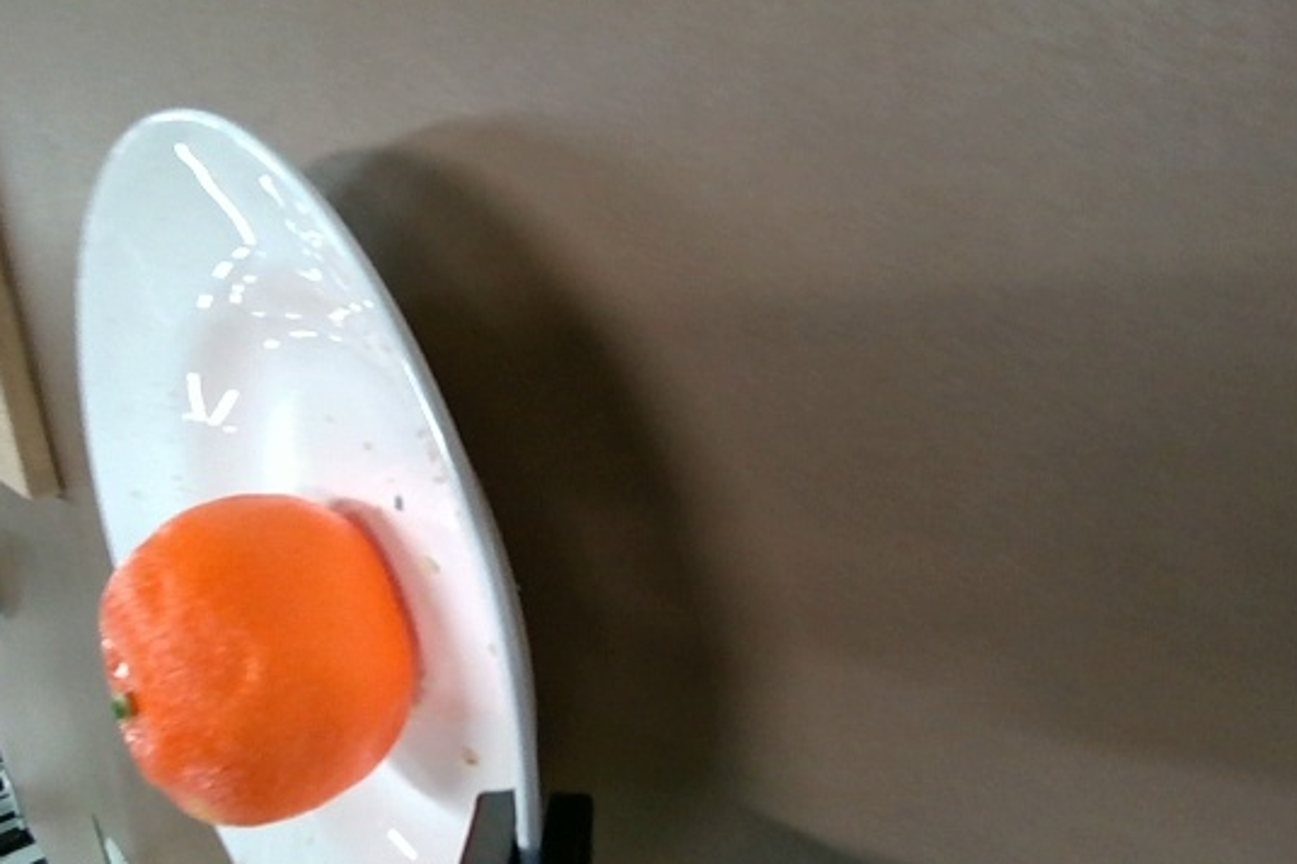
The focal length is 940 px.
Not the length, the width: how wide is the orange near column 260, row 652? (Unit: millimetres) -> roughly 60 mm
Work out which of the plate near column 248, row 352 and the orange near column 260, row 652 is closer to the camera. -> It looks like the orange is nearer.
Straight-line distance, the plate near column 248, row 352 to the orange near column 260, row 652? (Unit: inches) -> About 3.2 in.
